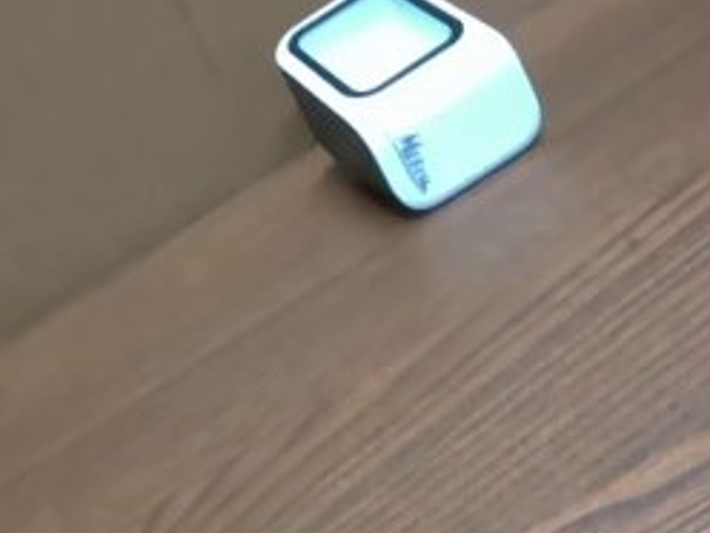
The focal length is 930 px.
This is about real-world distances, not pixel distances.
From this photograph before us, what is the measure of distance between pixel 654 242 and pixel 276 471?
181 millimetres

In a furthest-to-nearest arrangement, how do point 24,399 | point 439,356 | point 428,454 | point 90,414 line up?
point 24,399 → point 90,414 → point 439,356 → point 428,454

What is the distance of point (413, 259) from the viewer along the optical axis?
47.8cm

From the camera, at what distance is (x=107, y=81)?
58.7 cm

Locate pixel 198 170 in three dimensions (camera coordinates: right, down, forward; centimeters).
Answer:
(-10.6, -6.5, 63.0)

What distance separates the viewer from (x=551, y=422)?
0.351m

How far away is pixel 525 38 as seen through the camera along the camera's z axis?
2.118ft

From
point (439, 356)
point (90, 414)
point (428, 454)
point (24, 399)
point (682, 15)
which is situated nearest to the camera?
point (428, 454)

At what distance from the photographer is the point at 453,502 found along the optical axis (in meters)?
0.335

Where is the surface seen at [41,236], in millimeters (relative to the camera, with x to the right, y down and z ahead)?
(-209, -21, 601)

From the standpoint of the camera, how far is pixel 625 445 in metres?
0.330

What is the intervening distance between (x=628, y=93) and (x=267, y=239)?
20.5 cm

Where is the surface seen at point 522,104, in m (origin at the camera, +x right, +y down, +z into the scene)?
(0.082, -0.082, 0.514)

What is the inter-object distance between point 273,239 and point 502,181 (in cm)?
13.5

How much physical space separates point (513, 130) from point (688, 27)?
12.3cm

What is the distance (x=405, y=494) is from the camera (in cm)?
34.8

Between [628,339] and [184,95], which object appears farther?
[184,95]

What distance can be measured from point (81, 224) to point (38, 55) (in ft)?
0.373

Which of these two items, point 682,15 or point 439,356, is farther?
point 682,15

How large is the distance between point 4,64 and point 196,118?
0.129 metres

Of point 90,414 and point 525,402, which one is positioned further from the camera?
point 90,414

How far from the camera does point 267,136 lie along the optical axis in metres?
0.641

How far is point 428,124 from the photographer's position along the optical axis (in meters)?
0.495
